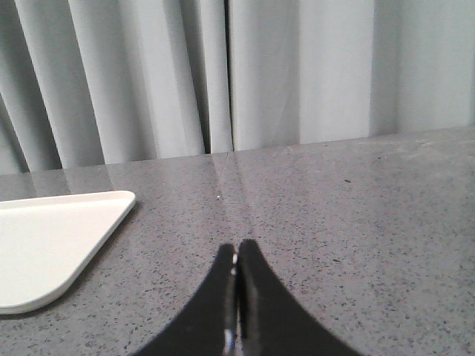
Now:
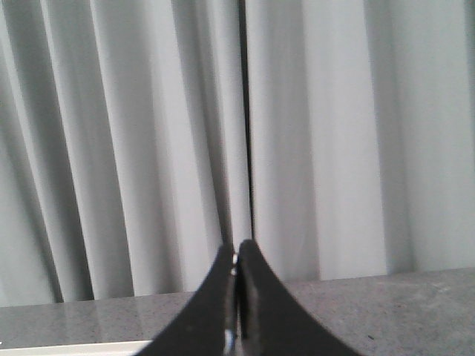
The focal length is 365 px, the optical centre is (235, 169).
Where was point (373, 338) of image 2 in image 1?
[350, 181]
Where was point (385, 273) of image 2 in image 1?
[367, 135]
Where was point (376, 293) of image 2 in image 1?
[356, 150]
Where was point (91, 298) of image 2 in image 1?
[59, 167]
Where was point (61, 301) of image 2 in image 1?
[26, 170]
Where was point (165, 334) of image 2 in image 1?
on the gripper
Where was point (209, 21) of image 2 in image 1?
out of view
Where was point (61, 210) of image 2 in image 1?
[13, 72]
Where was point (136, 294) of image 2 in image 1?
[107, 162]
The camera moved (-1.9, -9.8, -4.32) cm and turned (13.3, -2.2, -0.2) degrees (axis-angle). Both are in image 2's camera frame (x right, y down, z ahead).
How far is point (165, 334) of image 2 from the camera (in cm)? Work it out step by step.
Same point in image 1: it moves with the camera, so can't triangulate
Estimated depth ≈ 6.7 cm
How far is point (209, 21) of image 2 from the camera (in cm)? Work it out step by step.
Same point in image 1: out of view, so can't triangulate
Estimated depth ≈ 66.2 cm
